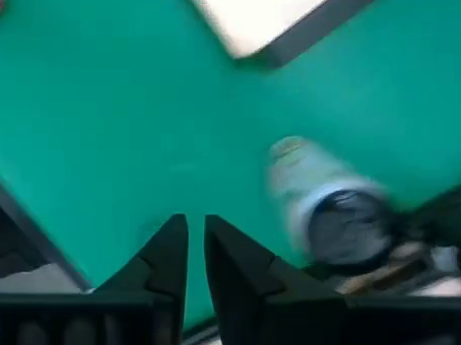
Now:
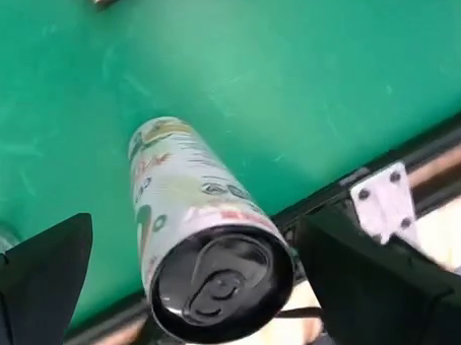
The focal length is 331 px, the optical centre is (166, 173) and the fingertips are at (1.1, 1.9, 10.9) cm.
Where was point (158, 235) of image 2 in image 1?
[299, 203]
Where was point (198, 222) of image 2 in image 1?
[323, 192]
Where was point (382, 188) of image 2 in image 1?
out of view
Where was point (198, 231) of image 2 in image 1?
[326, 197]
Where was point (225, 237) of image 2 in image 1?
[344, 200]
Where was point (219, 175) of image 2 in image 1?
[336, 166]
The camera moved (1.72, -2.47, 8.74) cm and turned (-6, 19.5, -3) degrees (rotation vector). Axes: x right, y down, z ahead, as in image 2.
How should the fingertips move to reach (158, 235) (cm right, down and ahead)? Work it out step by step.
Same point in image 1: (299, 203)
Lens distortion: small
Without the rotation = (299, 203) rotated by (6, -19.5, 3) degrees = (179, 171)
Shift in y = 171 − 235 = -64 px
Pixels from centre = 171 − 173 = -2 px
Depth = (focal length × move down − pixels from centre × move ahead) / shift = (331 × (-2.47) − (-2) × 8.74) / (-64) = (-817.57 − (-17.48)) / (-64) = -800.09 / (-64) = 12.5 cm
Right of the camera = (x − centre x) × depth / focal length = (158 − 166) × 12.5 / 331 = -0.3 cm
Down from the camera = (y − centre y) × depth / focal length = (235 − 173) × 12.5 / 331 = 2.3 cm
From the fingertips = (right, down, depth) − fingertips = (-0.3, 2.3, 12.5) − (1.1, 1.9, 10.9) = (-1.4, 0.4, 1.6) cm
Would the fingertips close on that exact spot? maybe
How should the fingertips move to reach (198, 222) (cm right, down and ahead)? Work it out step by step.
Same point in image 1: (323, 192)
Lens distortion: small
Without the rotation = (323, 192) rotated by (6, -19.5, 3) degrees = (200, 161)
Shift in y = 161 − 222 = -61 px
Pixels from centre = 161 − 173 = -12 px
Depth = (focal length × move down − pixels from centre × move ahead) / shift = (331 × (-2.47) − (-12) × 8.74) / (-61) = (-817.57 − (-104.88)) / (-61) = -712.69 / (-61) = 11.7 cm
Right of the camera = (x − centre x) × depth / focal length = (198 − 166) × 11.7 / 331 = 1.1 cm
Down from the camera = (y − centre y) × depth / focal length = (222 − 173) × 11.7 / 331 = 1.7 cm
From the fingertips = (right, down, depth) − fingertips = (1.1, 1.7, 11.7) − (1.1, 1.9, 10.9) = (0.0, -0.2, 0.8) cm
Would the fingertips close on that exact spot? maybe
